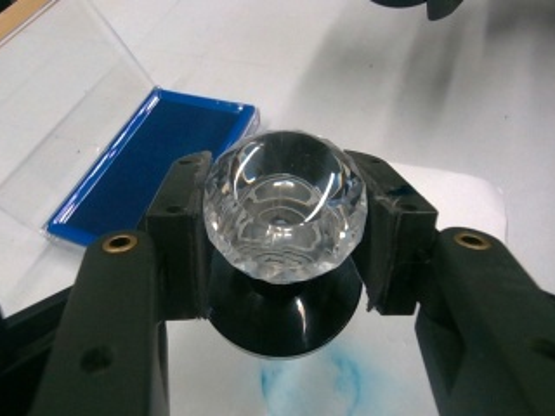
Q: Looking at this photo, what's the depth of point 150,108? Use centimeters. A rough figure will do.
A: 27 cm
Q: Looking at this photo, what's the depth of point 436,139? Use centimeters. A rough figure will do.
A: 25 cm
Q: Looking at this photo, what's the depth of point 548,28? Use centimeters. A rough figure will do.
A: 31 cm
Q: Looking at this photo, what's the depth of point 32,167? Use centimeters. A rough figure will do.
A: 27 cm
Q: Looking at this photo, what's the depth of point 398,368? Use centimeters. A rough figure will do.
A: 18 cm
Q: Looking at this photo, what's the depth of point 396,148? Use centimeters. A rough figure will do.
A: 25 cm
